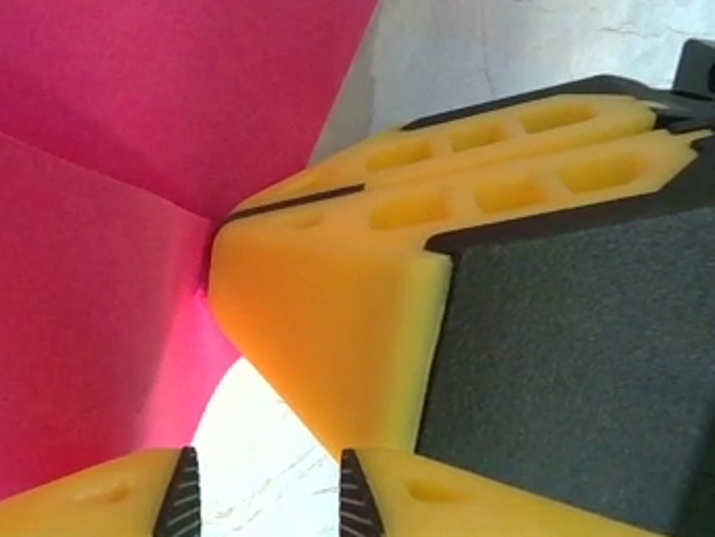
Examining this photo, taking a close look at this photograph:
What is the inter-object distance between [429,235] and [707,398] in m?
0.04

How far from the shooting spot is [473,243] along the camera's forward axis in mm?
91

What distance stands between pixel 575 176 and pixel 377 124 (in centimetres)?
4.8

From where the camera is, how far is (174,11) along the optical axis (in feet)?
0.33

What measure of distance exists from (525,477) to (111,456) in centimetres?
5.4

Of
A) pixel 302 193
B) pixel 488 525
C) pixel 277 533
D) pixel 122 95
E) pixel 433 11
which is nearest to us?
pixel 488 525

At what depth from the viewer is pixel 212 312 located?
0.413ft

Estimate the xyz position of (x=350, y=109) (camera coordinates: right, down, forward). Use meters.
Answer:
(-0.001, -0.027, 0.138)

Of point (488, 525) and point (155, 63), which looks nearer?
point (488, 525)

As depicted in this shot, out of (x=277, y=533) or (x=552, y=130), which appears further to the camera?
(x=277, y=533)

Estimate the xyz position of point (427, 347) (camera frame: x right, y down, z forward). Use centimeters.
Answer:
(0.8, 0.9, 9.5)

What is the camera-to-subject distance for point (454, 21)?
154 millimetres

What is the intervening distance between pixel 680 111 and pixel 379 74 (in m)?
0.05

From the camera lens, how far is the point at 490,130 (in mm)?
128

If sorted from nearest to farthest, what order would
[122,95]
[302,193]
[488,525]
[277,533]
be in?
1. [488,525]
2. [122,95]
3. [302,193]
4. [277,533]

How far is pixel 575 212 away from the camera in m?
0.09

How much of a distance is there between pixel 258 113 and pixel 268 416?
0.198 feet

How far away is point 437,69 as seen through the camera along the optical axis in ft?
0.51

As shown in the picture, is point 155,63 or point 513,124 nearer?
point 155,63

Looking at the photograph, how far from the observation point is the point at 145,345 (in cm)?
11.1

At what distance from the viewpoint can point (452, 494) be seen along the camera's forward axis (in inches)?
3.16

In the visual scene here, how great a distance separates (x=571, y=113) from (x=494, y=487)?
0.07 m

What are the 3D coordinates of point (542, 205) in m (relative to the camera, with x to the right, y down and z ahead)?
(0.021, -0.007, 0.098)
